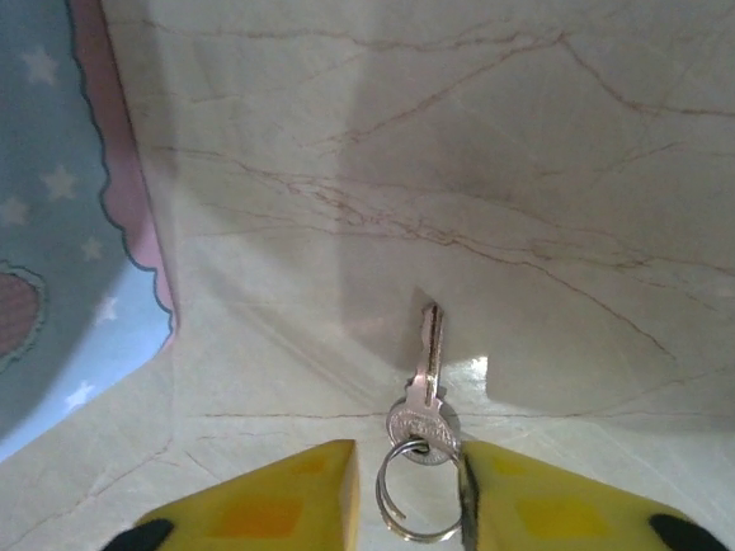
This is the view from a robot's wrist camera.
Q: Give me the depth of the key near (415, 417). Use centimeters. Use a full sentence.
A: Relative to the camera, the key near (415, 417) sits at a depth of 11.1 centimetres.
